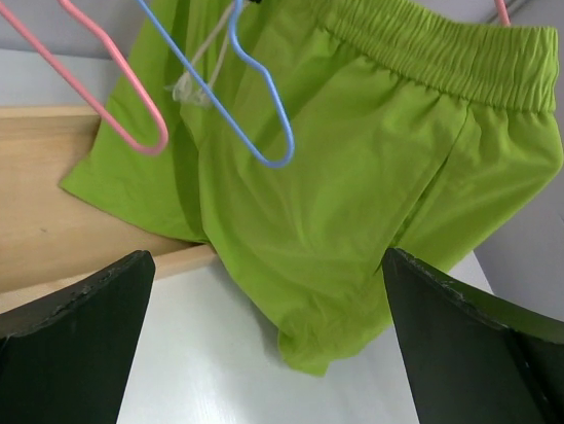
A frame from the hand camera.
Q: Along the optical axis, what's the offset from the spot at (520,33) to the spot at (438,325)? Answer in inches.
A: -5.2 inches
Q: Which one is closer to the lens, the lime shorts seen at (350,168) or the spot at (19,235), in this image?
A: the lime shorts seen at (350,168)
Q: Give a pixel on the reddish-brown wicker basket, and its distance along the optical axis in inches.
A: I don't see any reddish-brown wicker basket in this image.
